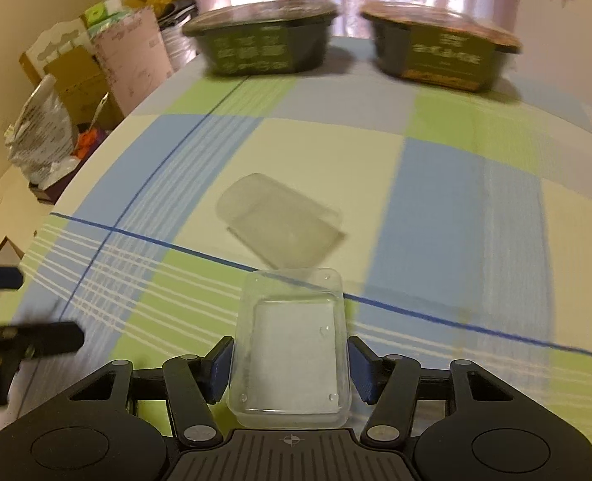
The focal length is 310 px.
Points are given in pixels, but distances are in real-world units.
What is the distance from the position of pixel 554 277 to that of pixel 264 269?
21.8cm

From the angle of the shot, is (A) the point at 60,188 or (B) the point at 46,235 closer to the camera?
(B) the point at 46,235

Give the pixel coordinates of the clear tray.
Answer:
(292, 355)

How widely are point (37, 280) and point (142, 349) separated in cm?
15.9

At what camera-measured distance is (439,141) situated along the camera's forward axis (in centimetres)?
26.7

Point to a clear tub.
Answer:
(279, 222)

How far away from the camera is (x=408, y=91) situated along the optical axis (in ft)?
1.06

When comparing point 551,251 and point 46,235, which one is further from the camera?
point 46,235

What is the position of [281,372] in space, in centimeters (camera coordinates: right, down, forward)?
(-0.7, 6.3, 14.1)

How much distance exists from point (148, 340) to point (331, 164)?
0.20 meters

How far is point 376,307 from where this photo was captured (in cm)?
18.2

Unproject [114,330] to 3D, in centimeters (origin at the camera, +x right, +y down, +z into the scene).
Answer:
(-12.9, 6.1, 18.7)

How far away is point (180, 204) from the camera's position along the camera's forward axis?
0.816 ft

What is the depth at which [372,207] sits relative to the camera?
0.741 feet

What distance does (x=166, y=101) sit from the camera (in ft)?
1.21

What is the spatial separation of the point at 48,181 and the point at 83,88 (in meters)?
0.33

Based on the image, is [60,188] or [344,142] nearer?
[344,142]

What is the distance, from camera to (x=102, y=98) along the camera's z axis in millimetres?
803

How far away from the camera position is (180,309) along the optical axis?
193 mm
